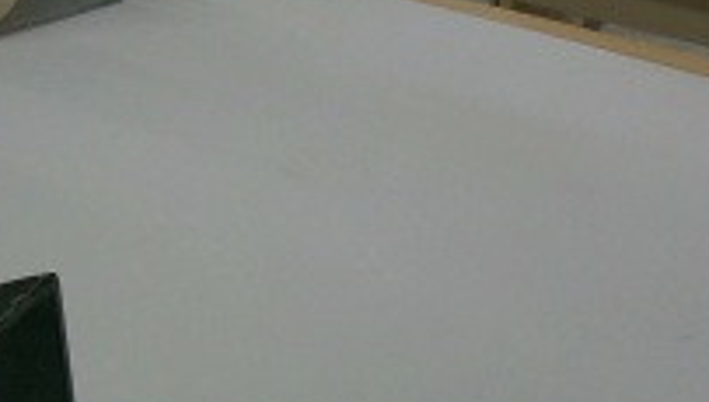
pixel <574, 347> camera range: 21.3 centimetres
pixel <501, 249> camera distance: 25.3 centimetres
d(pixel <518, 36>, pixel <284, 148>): 18.7 centimetres
